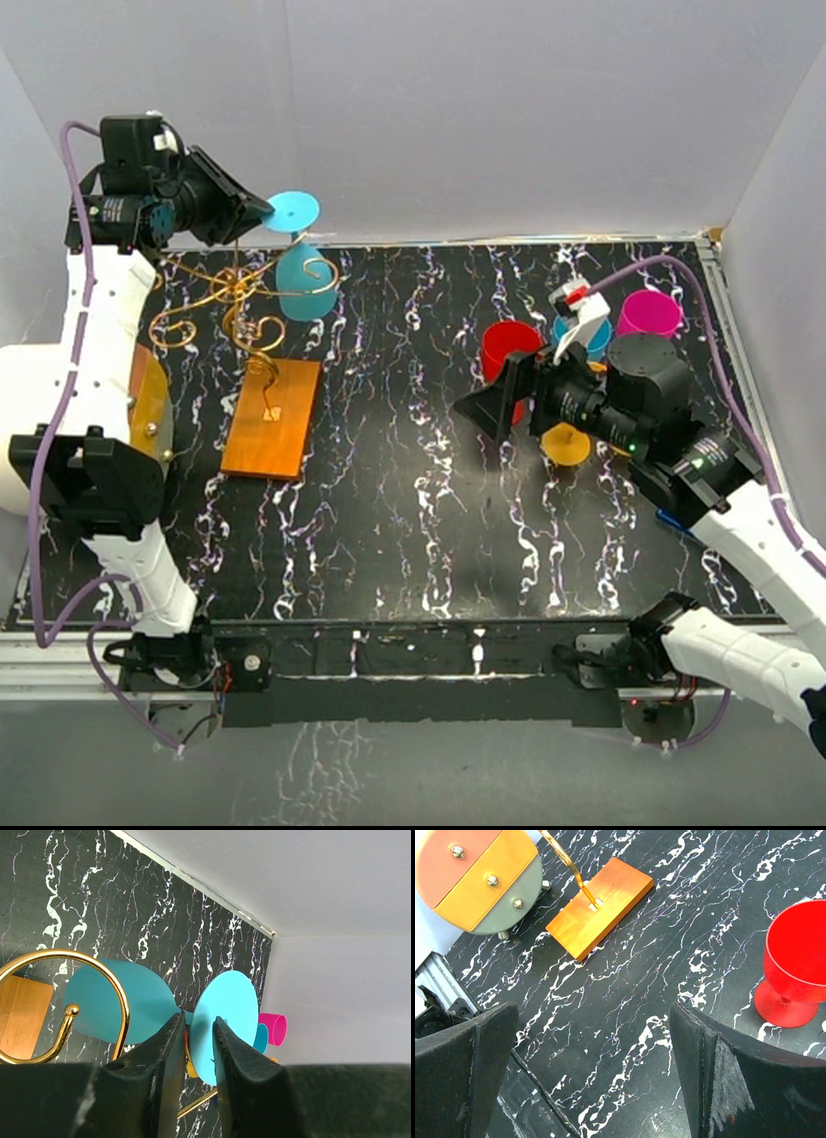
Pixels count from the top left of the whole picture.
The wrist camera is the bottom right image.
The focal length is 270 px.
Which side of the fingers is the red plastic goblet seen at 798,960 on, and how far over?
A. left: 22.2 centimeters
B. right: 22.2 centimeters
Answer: B.
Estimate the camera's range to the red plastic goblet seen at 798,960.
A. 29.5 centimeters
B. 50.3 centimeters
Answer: A.
